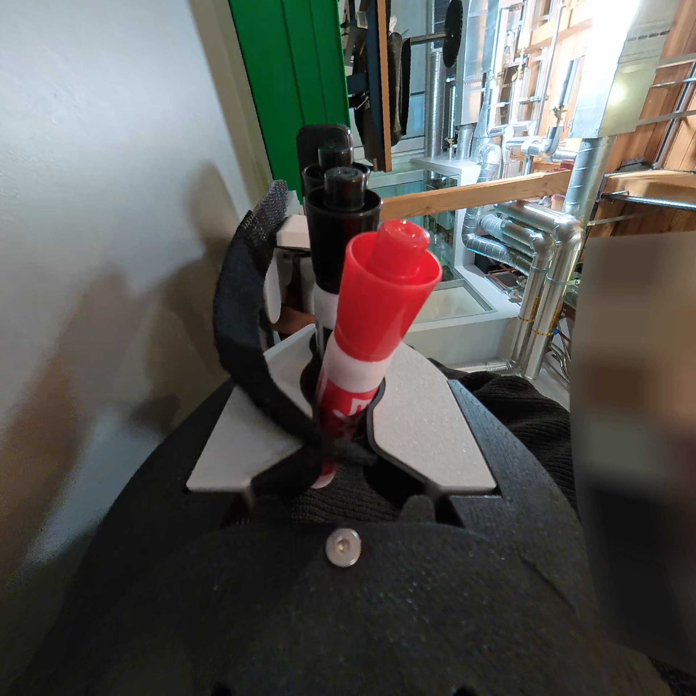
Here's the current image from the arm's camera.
1. What is the direct line distance between point (446,304) and point (45,413)?
(A) 4.085 metres
(B) 17.645 metres
(C) 1.966 metres
(D) 8.490 metres
A
2. camera to point (417,74) distance pls
(A) 14.905 metres
(B) 8.475 metres
(C) 4.819 metres
C
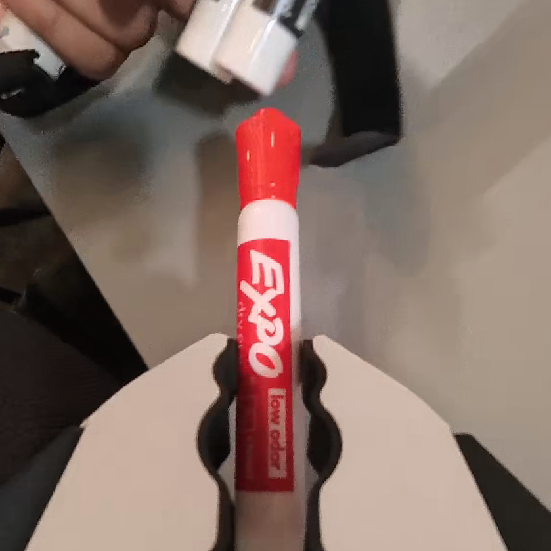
3. What is the direct line distance between point (146,104) and point (249,93)?
(A) 0.034 metres
(B) 0.057 metres
B
4. camera to point (40,262) distance pls
(A) 0.640 metres
(B) 1.359 metres
B
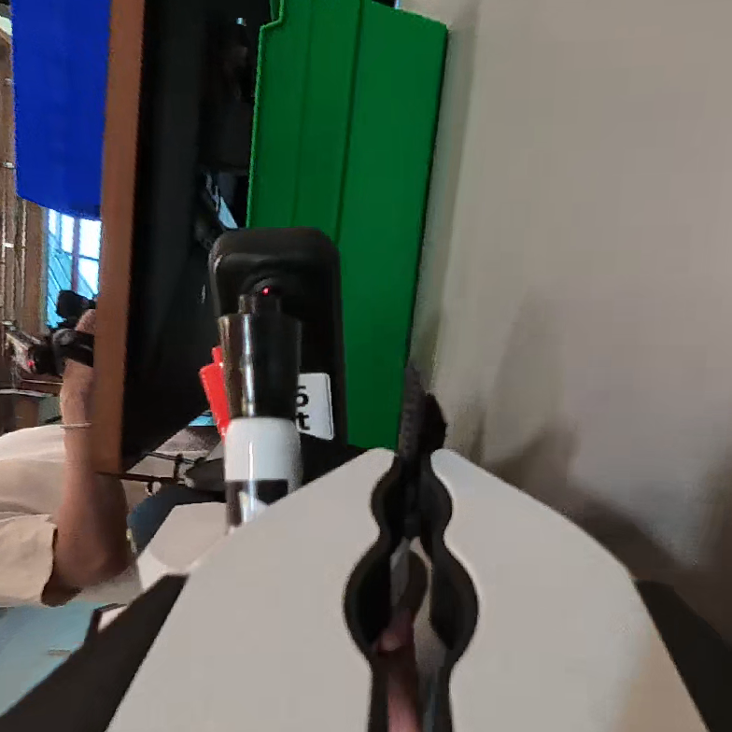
5. What is the direct line distance between point (557,136) and point (337,410)?
(A) 0.270 metres
(B) 0.126 metres
B
6. camera to point (146,51) distance pls
(A) 0.101 metres
(B) 0.204 metres
(C) 0.834 metres
(D) 0.413 metres
C
